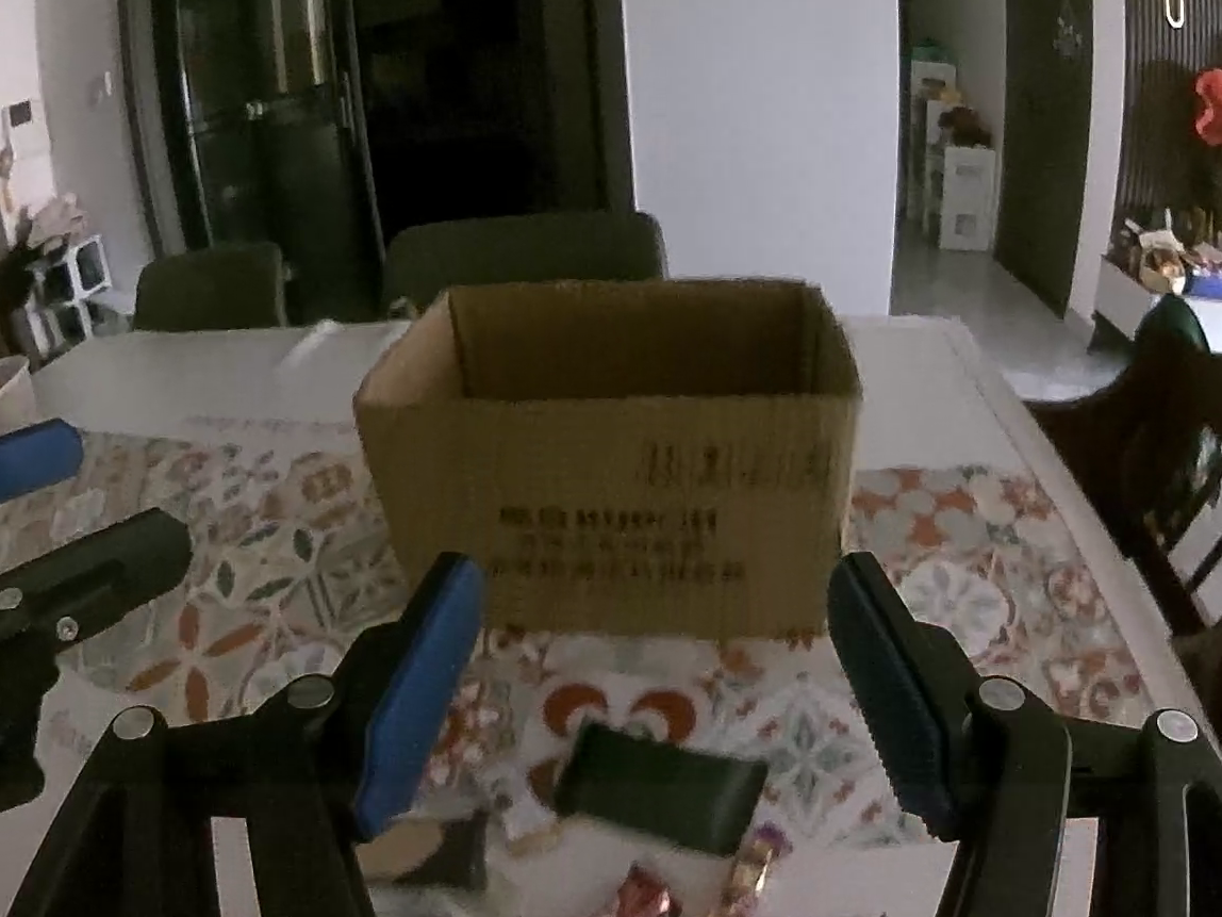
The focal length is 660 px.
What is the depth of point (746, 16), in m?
1.233
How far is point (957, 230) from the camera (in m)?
3.274
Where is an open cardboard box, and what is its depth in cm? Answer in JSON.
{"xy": [614, 461], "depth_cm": 28.1}
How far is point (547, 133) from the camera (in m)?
1.570
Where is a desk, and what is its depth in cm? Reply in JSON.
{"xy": [955, 387], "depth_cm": 56.5}
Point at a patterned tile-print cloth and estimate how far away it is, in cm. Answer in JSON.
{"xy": [263, 557], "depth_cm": 40.2}
